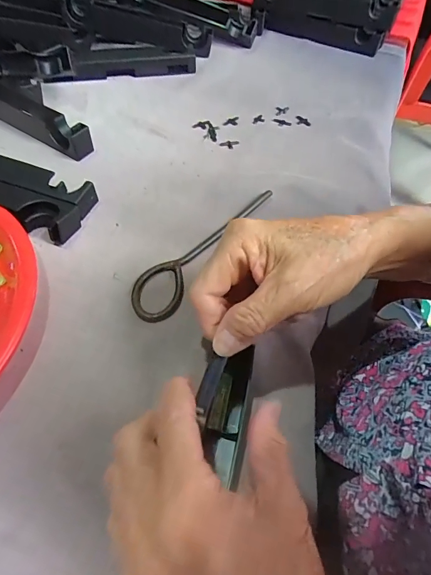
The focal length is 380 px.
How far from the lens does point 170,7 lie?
51.9cm

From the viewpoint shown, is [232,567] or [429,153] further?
[429,153]

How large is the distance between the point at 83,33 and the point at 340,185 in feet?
1.281

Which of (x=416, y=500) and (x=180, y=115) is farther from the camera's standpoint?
(x=180, y=115)

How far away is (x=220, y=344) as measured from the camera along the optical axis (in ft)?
0.708

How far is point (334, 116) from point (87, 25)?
1.133ft

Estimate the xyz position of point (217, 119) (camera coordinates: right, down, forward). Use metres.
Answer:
(0.002, -0.197, 0.447)

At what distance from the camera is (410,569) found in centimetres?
21.1

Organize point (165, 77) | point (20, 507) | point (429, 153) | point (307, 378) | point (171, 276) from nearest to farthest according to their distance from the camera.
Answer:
point (20, 507) < point (307, 378) < point (171, 276) < point (165, 77) < point (429, 153)

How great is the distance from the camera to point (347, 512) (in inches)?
9.63

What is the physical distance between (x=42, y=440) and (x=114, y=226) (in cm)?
19.1

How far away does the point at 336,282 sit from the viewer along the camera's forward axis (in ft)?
0.695

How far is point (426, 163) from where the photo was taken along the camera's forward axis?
4.207 ft

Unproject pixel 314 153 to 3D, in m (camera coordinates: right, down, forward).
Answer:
(0.109, -0.148, 0.417)

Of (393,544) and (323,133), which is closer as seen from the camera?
(393,544)

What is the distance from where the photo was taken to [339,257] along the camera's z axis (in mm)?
209

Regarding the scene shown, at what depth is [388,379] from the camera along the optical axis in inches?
12.58

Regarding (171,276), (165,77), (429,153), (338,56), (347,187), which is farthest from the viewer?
(429,153)

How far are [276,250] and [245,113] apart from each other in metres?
0.309

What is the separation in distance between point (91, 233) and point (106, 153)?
113 mm

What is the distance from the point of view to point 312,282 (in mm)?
206

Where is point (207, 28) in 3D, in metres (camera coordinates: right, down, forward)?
(-0.012, -0.354, 0.520)

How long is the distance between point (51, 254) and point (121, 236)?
6.3 centimetres
